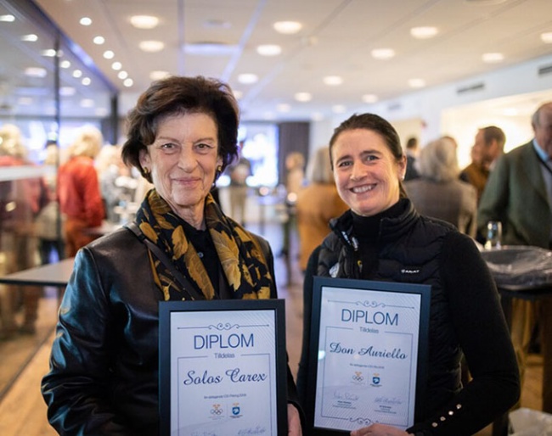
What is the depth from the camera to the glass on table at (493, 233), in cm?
344.5
